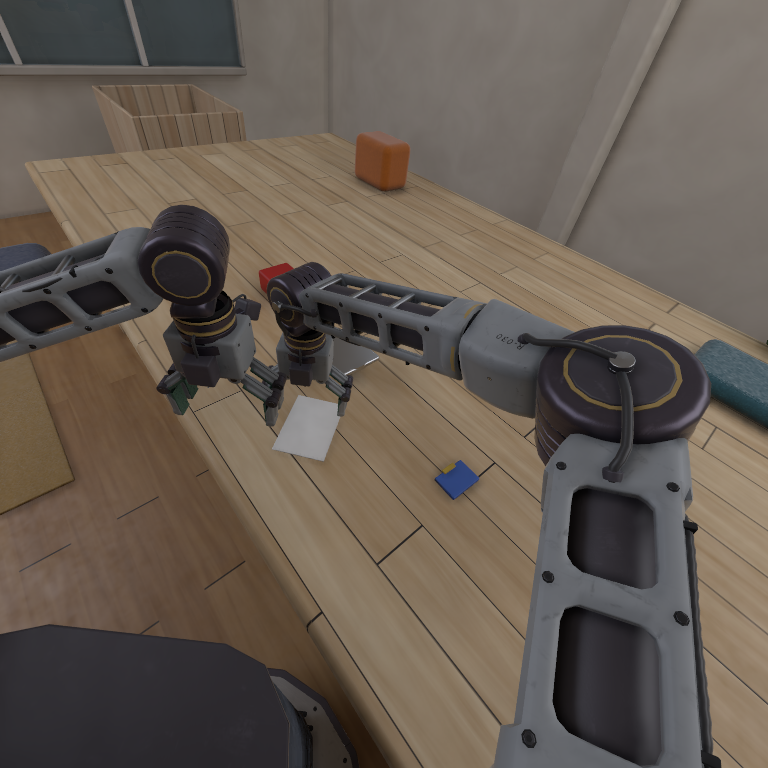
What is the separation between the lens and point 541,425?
0.29 meters

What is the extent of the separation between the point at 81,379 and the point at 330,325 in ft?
6.06

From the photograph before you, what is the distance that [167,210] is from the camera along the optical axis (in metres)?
0.36

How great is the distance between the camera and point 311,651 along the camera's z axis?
1139 mm

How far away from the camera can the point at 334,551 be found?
0.58m

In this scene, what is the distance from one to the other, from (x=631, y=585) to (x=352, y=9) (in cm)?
416.7

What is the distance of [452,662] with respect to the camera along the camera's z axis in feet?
1.65

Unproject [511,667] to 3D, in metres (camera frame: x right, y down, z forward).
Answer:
(0.171, 0.381, 0.507)

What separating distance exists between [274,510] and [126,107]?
107.91 inches

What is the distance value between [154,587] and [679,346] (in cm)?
150.0

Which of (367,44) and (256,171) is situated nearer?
(256,171)

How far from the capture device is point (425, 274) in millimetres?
1192

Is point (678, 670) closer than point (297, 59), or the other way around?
point (678, 670)

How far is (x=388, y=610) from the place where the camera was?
53.8cm

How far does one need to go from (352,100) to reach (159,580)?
3.87 metres

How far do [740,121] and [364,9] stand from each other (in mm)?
2728

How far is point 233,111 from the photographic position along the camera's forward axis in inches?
78.95

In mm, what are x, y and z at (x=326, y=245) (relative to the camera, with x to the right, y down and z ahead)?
(-191, -460, 1253)

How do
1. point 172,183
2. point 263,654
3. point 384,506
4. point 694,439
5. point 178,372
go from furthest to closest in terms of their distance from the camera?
point 172,183 > point 263,654 > point 694,439 > point 384,506 > point 178,372

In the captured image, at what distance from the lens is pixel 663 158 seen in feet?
6.39

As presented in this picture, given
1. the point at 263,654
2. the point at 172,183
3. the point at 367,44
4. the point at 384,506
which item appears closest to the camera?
the point at 384,506

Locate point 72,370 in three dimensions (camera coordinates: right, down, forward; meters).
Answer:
(-1.473, -0.064, 1.783)

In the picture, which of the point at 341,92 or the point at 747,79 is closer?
the point at 747,79
